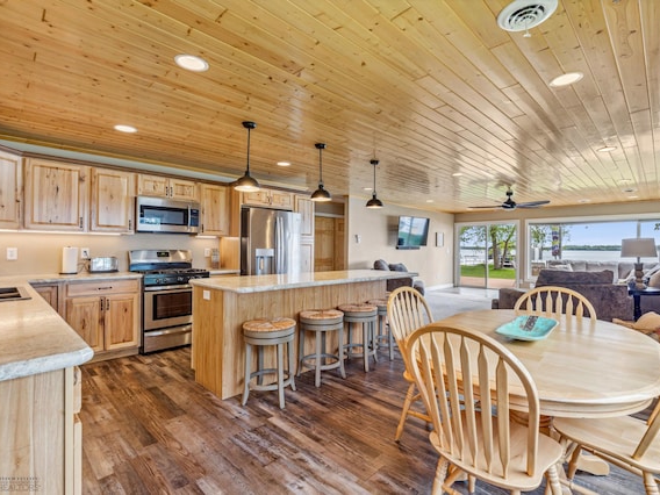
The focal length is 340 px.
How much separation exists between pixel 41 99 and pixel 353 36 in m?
2.57

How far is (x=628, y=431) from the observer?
1.48 m

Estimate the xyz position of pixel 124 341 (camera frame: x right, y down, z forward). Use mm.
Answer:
(-2335, 1070, 4005)

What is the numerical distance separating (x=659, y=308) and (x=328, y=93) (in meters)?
6.17

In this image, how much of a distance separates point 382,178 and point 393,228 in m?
3.17

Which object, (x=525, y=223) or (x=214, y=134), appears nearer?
(x=214, y=134)

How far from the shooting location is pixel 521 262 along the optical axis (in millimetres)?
9473

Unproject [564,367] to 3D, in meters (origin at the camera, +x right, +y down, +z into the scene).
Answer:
(1.03, 0.53, 1.46)

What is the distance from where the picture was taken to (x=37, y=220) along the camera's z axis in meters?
3.71

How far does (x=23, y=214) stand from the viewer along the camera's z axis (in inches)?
143

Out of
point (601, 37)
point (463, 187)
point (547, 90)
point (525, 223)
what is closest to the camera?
point (601, 37)

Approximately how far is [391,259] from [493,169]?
4150 mm

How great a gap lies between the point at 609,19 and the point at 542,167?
137 inches

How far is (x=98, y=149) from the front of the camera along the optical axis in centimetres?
421

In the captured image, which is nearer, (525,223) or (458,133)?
(458,133)

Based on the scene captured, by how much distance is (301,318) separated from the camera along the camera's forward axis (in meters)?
3.29

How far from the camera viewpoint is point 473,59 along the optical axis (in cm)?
202

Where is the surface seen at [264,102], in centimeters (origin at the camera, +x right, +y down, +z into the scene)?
(-52, -116, 276)

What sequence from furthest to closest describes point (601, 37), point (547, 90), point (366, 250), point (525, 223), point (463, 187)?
point (525, 223)
point (366, 250)
point (463, 187)
point (547, 90)
point (601, 37)

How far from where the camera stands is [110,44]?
6.53ft

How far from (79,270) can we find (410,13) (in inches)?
172

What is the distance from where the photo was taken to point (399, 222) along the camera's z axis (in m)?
8.50

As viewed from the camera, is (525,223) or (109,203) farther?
(525,223)
